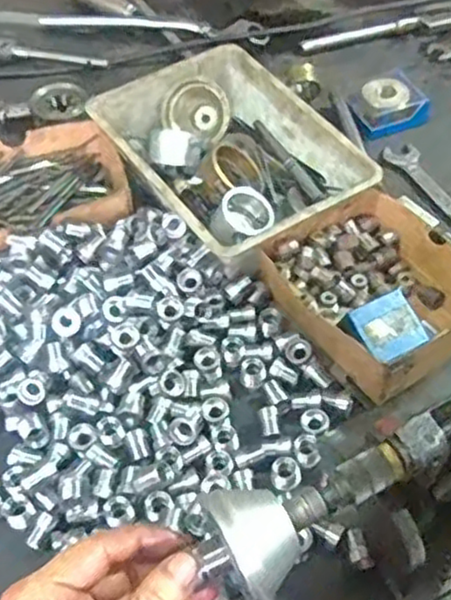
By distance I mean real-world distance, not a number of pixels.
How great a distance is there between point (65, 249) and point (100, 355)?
4.15 inches

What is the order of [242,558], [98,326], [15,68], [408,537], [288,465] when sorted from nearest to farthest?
[242,558] < [408,537] < [288,465] < [98,326] < [15,68]

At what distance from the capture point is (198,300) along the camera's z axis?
1.914 feet

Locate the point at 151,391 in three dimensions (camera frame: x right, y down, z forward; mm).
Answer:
(-56, 71, 534)

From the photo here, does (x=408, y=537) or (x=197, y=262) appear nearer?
(x=408, y=537)

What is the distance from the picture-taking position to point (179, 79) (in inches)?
27.99

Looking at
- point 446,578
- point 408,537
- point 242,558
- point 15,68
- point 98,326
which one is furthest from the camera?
point 15,68

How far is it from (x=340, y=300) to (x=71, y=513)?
0.905 feet

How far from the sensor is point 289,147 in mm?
701

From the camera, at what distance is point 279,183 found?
26.63 inches

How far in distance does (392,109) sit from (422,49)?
0.16 metres

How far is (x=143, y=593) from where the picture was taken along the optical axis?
0.28 m

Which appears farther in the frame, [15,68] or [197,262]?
[15,68]

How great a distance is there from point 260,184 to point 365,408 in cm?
24.4

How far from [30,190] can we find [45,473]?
0.29 metres

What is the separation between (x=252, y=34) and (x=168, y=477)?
1.907 ft

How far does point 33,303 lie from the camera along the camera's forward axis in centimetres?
56.0

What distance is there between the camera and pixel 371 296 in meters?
0.60

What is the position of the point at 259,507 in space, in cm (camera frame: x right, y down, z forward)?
(1.5, 9.2, 30.2)

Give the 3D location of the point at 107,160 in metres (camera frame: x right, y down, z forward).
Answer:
(-0.117, -0.138, 0.715)

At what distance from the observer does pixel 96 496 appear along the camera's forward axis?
0.48 meters

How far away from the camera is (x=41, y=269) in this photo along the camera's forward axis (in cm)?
59.0

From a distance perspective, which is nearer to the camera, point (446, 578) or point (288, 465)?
point (446, 578)
